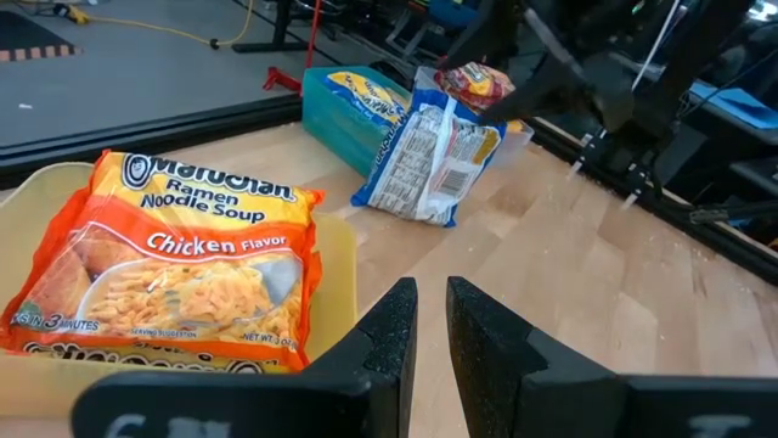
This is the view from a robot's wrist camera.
Moving straight along its axis, the tool tip reaches the level of the orange Maruchan chicken packet seen at (x=176, y=265) after 7.7 cm.
The orange Maruchan chicken packet seen at (x=176, y=265) lies to the gripper's left.
To center on the yellow bin seen at (x=41, y=382), the arm must translate left.
The gripper, to aim squarely at the yellow bin seen at (x=41, y=382), must move in the image down.
Looking down the gripper's axis, the fingertips are behind the yellow bin seen at (x=41, y=382) by 3.2 cm.
